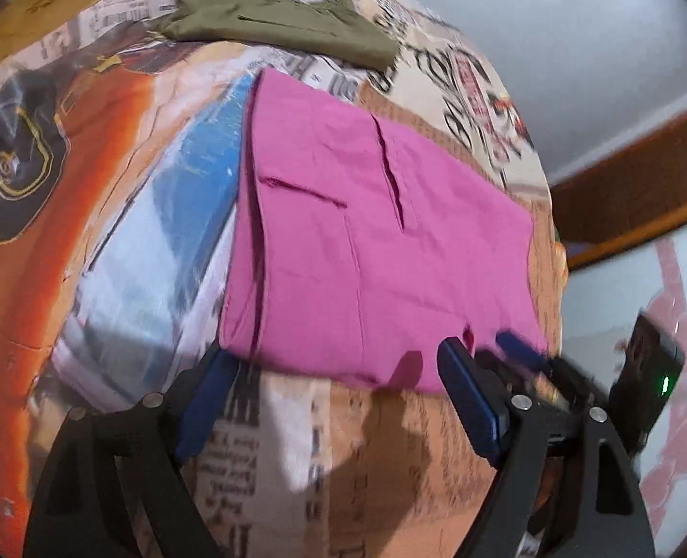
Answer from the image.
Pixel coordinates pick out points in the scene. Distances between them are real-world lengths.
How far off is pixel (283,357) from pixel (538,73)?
~195.5 centimetres

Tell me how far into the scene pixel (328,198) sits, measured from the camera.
~15.5 centimetres

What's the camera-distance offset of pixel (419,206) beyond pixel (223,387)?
~11.0 centimetres

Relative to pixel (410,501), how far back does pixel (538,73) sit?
~101.8 centimetres

